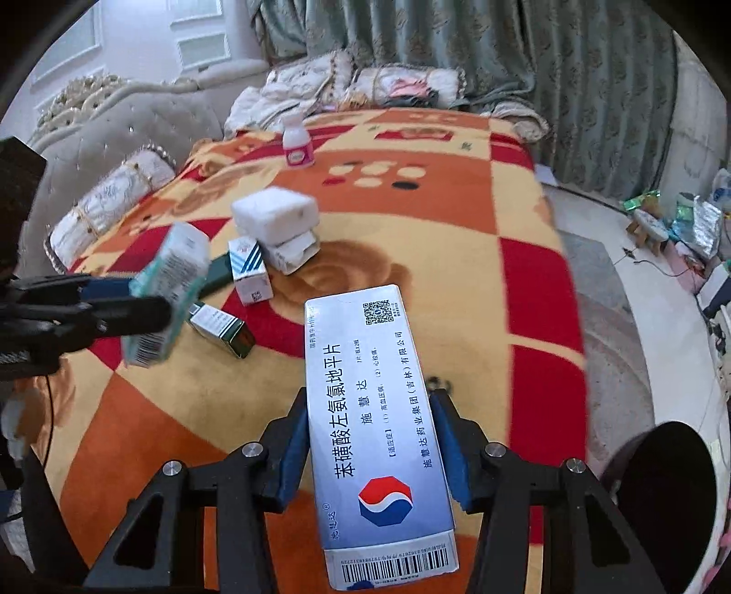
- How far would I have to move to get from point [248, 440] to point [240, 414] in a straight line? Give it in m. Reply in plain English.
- The 3D distance between point [248, 440] and point [240, 414] comes to 0.020 m.
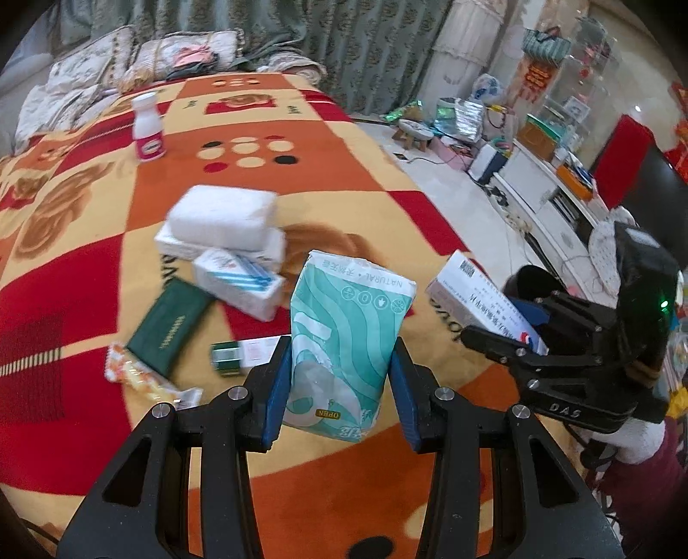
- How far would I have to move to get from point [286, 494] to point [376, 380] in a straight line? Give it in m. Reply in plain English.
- The 3D distance between point [286, 494] and point [376, 380] comes to 0.114 m.
